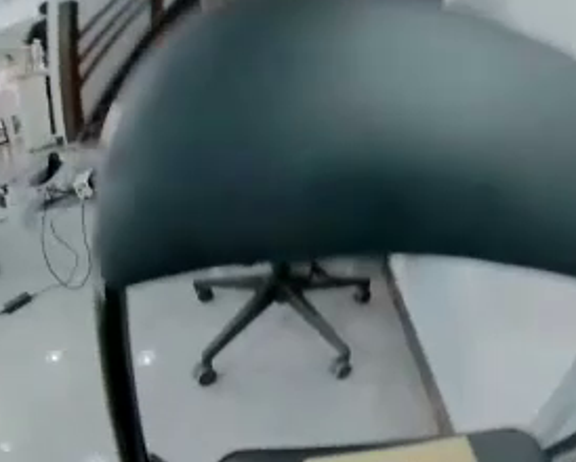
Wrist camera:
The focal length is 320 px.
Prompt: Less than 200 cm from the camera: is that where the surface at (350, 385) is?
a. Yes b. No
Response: a.

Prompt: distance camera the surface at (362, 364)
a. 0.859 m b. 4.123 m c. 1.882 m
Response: a.

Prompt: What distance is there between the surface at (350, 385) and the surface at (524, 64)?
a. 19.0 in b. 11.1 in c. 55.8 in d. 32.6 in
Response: d.

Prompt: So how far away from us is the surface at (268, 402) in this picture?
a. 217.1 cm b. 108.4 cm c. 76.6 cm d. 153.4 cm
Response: c.

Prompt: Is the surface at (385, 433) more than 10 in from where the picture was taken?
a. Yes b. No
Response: a.

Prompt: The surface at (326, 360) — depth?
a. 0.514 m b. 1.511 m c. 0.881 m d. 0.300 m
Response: c.

